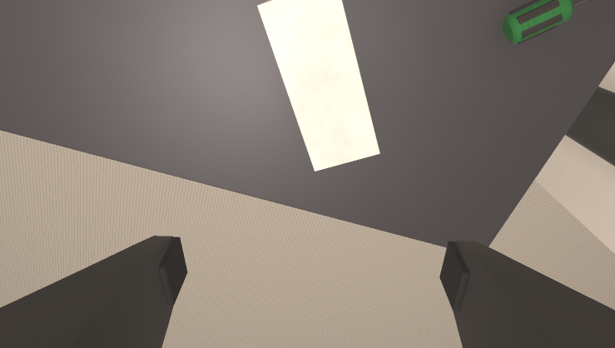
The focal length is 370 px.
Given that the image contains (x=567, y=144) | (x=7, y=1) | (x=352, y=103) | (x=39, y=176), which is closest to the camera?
(x=352, y=103)

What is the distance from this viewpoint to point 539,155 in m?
0.354

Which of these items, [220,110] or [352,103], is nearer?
[352,103]

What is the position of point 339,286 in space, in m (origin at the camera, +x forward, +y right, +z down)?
(1.560, 0.133, 0.478)

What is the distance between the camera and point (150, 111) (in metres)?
0.341

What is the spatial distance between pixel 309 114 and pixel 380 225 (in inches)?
7.20

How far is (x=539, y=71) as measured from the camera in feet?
1.040

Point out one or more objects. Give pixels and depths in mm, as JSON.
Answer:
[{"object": "screwdriver", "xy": [550, 11], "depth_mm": 274}, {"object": "block", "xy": [320, 72], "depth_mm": 247}]

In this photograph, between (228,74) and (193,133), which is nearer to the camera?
(228,74)

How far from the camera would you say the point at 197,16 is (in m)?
0.302

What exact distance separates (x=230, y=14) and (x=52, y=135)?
0.214 meters

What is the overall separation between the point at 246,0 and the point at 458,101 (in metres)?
0.201

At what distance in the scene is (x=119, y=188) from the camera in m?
1.356

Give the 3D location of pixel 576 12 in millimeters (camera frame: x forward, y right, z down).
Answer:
(295, 213, -128)

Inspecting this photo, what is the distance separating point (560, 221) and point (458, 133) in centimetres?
132.3

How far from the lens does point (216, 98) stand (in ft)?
1.097

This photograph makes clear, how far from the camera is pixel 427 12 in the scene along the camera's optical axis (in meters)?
0.298

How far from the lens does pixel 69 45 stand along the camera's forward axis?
1.034 feet
